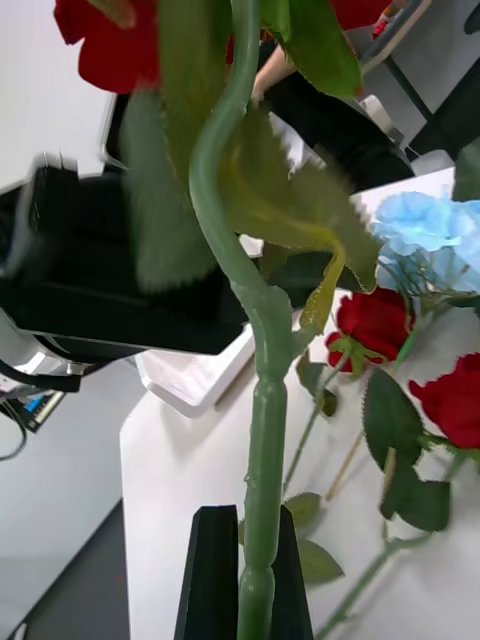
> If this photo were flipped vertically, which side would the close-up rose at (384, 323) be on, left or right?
Right
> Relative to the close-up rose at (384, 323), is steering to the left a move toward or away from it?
Away from
